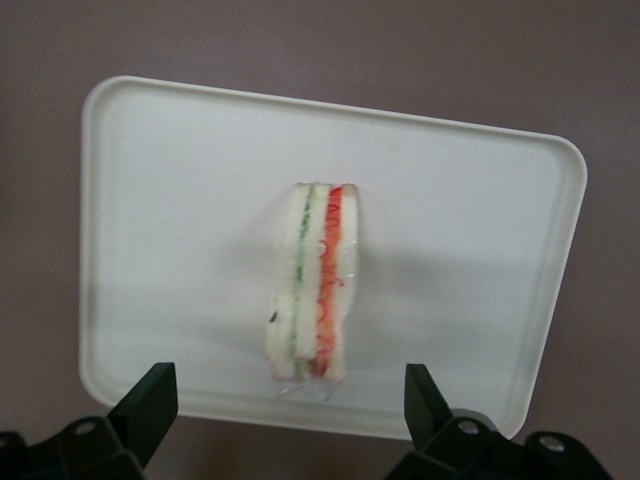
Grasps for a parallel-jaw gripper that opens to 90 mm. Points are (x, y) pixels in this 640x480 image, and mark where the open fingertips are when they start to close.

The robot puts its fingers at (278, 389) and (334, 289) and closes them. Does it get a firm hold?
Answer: No

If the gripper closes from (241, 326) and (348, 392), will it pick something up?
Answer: Yes

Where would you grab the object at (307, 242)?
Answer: [[255, 329], [357, 331]]

